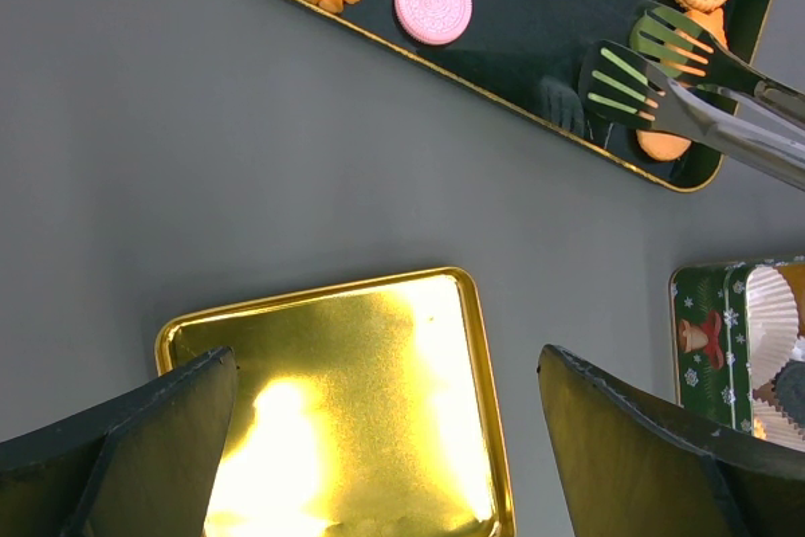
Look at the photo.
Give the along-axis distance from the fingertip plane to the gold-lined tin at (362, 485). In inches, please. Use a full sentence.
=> Counting only the direction the gripper points, the gold-lined tin at (362, 485) is ahead of the jaw tips by 1.0in.
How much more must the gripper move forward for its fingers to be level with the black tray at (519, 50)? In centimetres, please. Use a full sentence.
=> Along the gripper's pointing direction, the black tray at (519, 50) lies ahead of the fingertips by 23.1cm.
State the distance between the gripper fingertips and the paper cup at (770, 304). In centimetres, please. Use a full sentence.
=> The paper cup at (770, 304) sits 31.2cm from the gripper's fingertips.
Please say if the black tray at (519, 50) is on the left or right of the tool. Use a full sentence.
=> Aligning the TCP with the black tray at (519, 50) requires a shift to the right.
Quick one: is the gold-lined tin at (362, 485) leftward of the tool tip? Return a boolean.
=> True
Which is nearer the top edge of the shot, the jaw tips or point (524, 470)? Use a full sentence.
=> The jaw tips are closer to the top edge than point (524, 470).
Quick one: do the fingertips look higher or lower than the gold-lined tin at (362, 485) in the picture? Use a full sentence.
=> In the picture, the fingertips appear higher than the gold-lined tin at (362, 485).
